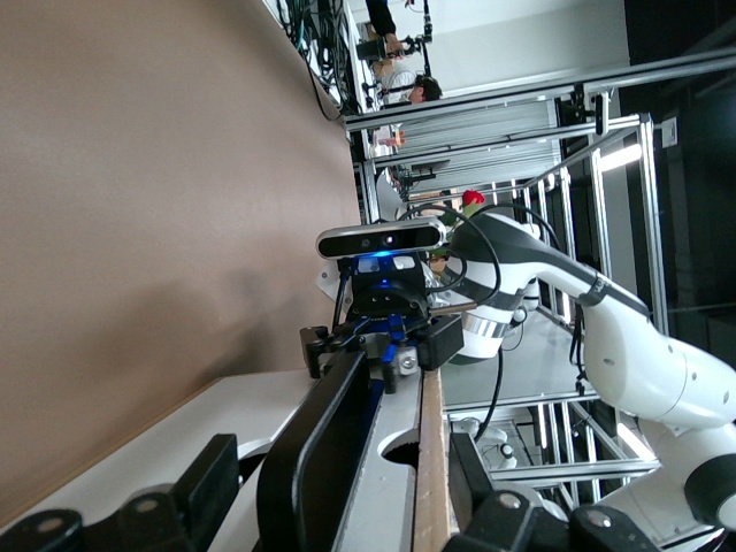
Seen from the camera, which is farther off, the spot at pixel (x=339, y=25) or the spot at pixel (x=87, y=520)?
spot at pixel (x=339, y=25)
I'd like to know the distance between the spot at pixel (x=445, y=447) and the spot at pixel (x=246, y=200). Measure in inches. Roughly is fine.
17
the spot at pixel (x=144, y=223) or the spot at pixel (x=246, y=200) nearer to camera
spot at pixel (x=144, y=223)
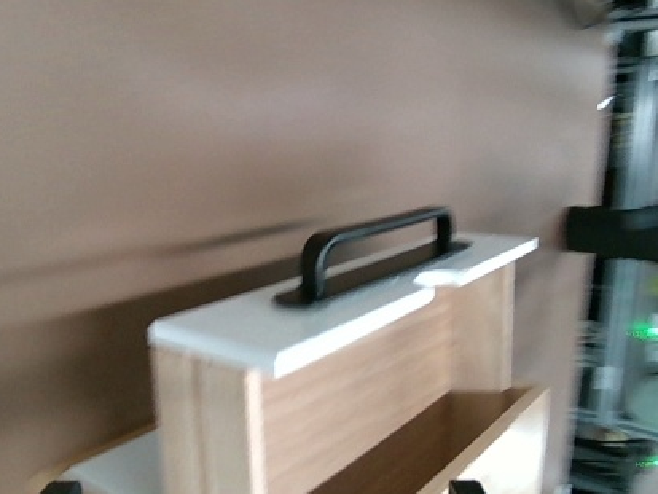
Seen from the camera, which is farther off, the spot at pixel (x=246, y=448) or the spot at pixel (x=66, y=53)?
spot at pixel (x=66, y=53)
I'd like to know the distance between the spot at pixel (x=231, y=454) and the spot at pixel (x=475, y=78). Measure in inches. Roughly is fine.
26
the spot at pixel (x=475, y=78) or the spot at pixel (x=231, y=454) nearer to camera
spot at pixel (x=231, y=454)
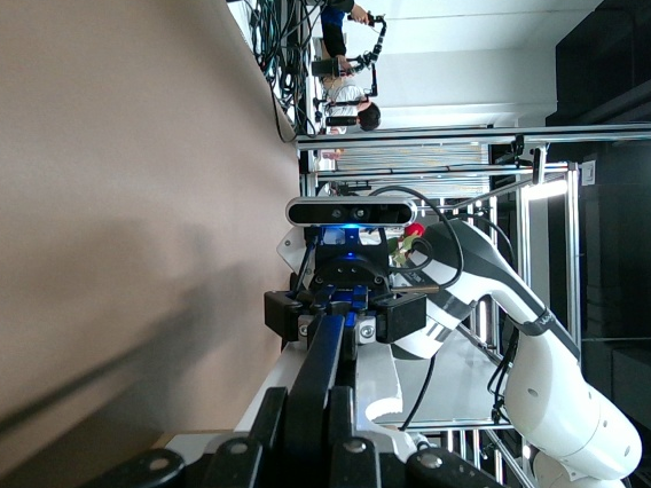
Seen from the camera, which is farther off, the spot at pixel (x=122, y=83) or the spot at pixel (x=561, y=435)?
spot at pixel (x=561, y=435)
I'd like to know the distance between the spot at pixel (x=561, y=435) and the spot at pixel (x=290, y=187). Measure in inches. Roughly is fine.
35
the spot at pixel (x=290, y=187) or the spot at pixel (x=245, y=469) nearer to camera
spot at pixel (x=245, y=469)
